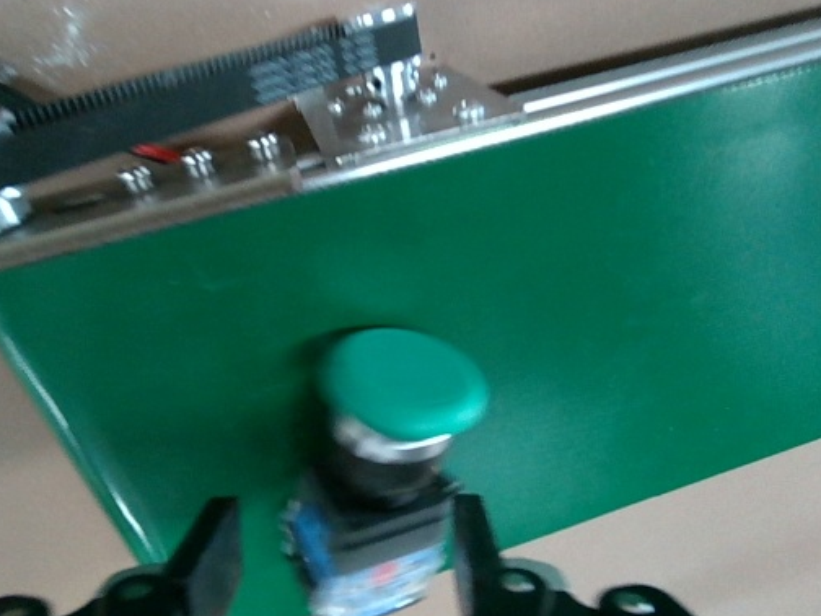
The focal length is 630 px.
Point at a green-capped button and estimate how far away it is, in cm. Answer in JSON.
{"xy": [404, 383], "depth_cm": 15.7}
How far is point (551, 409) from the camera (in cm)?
19.3
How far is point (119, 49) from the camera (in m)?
0.179
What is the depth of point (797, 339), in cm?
20.7
